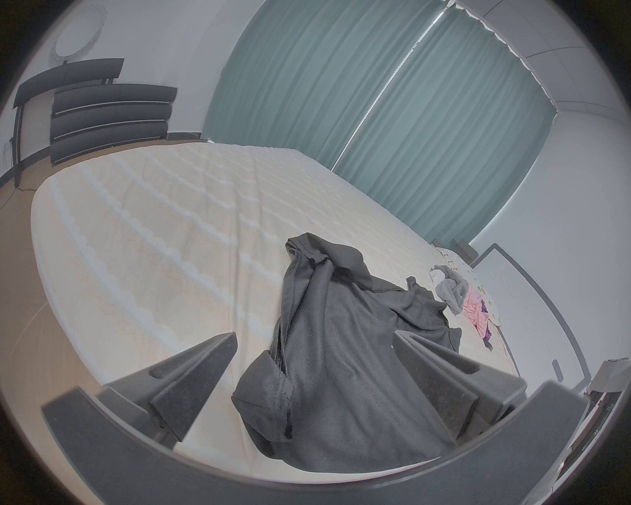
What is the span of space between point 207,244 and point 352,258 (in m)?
0.22

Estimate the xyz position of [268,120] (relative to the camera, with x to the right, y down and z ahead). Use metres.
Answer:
(-0.462, -1.297, 1.386)

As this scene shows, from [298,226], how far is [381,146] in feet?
4.68

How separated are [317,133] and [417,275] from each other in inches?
57.65

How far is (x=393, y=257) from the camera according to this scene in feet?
1.82

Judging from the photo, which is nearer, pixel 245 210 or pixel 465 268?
pixel 245 210

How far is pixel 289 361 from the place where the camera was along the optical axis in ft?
0.51

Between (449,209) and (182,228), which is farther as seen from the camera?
(449,209)

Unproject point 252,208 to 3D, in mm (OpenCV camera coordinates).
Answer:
(-127, -89, 329)

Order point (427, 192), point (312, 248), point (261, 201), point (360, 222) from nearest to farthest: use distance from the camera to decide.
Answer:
point (312, 248) → point (261, 201) → point (360, 222) → point (427, 192)

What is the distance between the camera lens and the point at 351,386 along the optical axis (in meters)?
0.17

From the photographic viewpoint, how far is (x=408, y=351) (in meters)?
0.07

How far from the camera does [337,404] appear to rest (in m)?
0.14

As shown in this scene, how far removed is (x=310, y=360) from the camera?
163mm

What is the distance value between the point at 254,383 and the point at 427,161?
71.69 inches

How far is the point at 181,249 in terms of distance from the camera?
183mm

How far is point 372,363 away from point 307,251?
20.0 cm

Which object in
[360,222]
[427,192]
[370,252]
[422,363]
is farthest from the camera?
[427,192]

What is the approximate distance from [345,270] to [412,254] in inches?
22.87

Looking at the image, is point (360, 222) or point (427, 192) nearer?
point (360, 222)

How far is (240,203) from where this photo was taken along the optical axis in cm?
32.2

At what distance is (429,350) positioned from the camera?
0.06 meters

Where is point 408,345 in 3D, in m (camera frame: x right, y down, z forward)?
(0.047, 0.047, 0.073)
